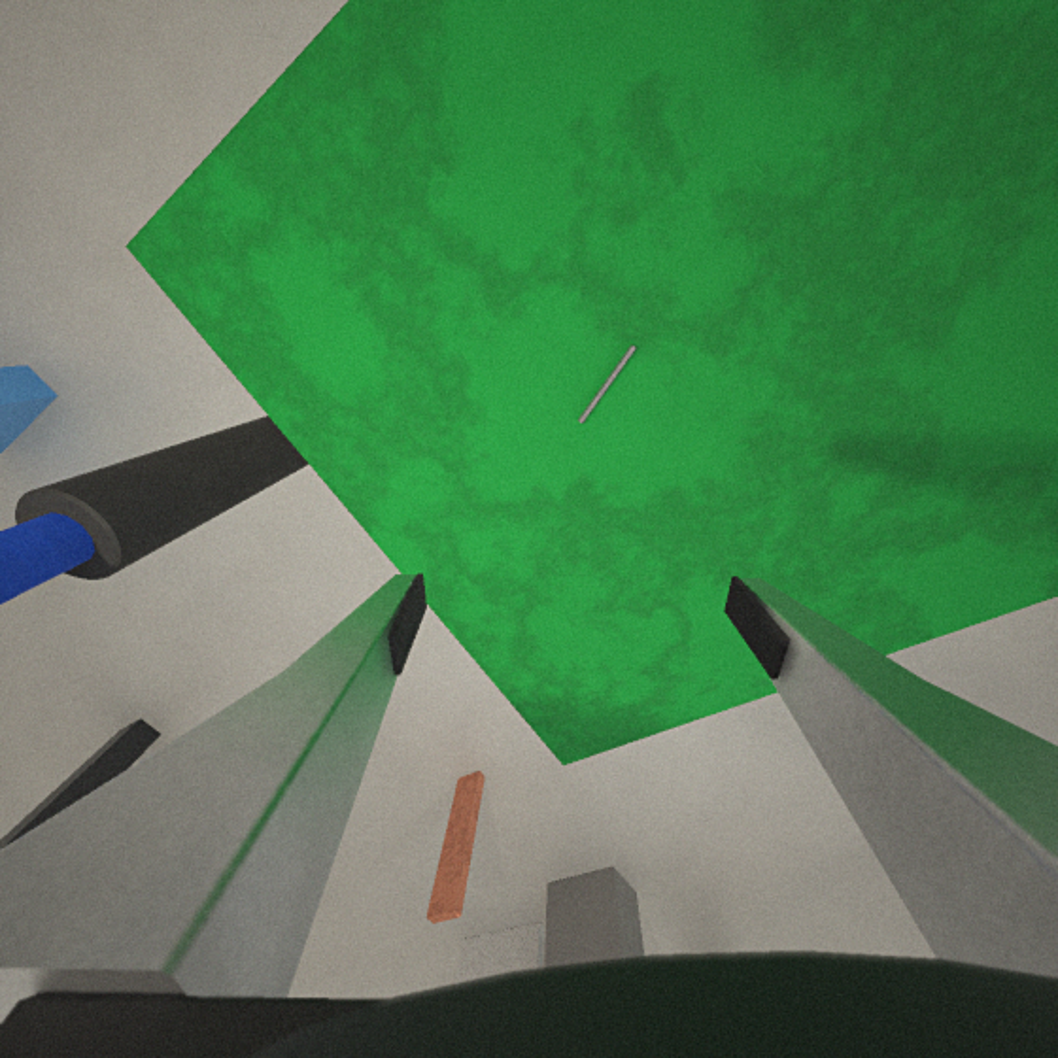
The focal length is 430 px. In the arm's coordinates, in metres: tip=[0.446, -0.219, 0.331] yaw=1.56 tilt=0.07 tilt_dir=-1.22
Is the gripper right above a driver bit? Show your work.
Driver bit: at (607, 382)
Spot straight below the gripper: (566, 402)
Error right in the image ≈ 0.029 m
Error up in the image ≈ 0.015 m
Image right, in the arm's axes = (cos(yaw), sin(yaw)) = (cos(1.56), sin(1.56)) = (0.011, 1.000)
Image up, in the arm's axes = (-sin(yaw), cos(yaw)) = (-1.000, 0.011)
Move = error right · image right + error up · image up = 0.029 · (0.011, 1.000) + 0.015 · (-1.000, 0.011) = (-0.015, 0.029) m
Goal = tip + move = (0.446, -0.219) + (-0.015, 0.029) = (0.431, -0.190) m
Distance to move = √((-0.015)² + 0.029²) = 0.033 m
Lined up (within 0.02 m)? 0.033 ≥ 0.02, so no
